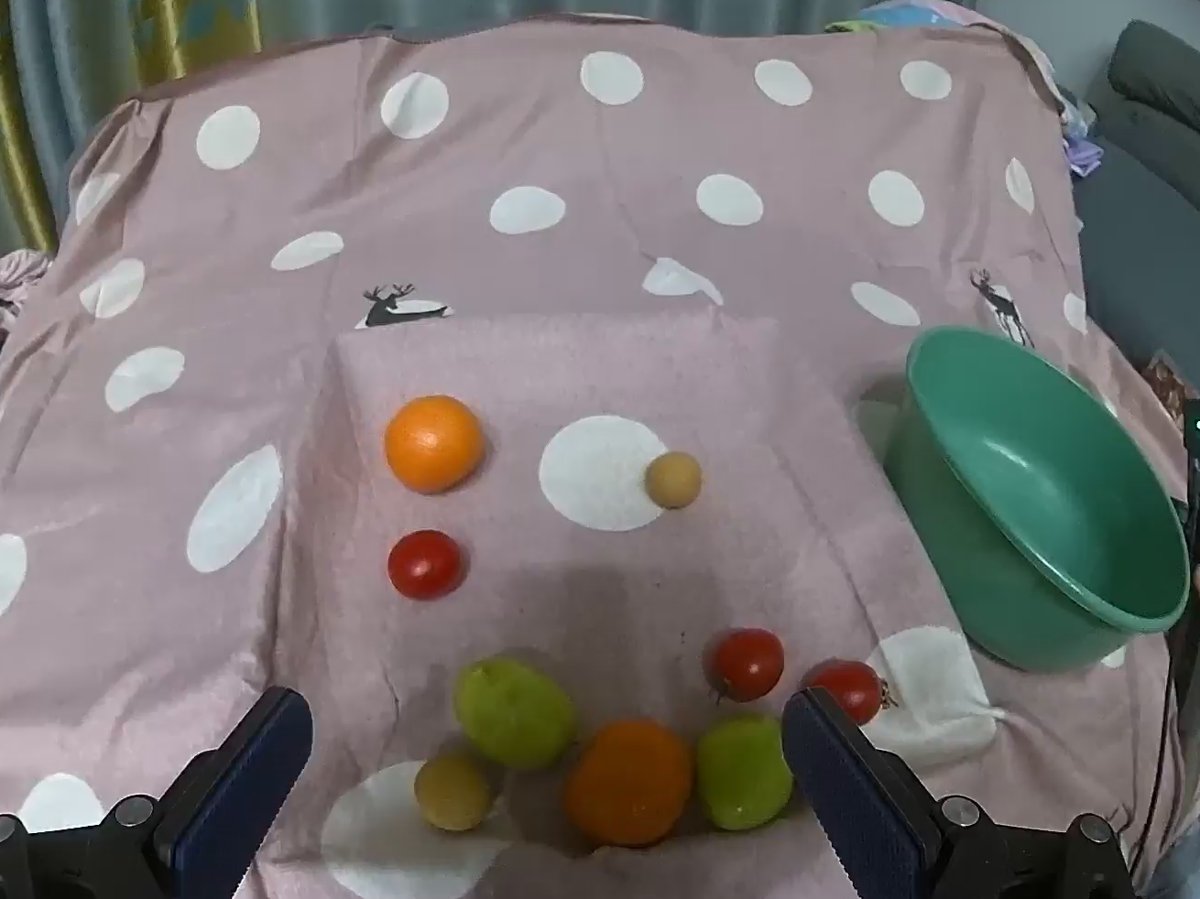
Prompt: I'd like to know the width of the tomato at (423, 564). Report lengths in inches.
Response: About 1.2 in.

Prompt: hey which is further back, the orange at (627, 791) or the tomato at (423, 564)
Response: The tomato.

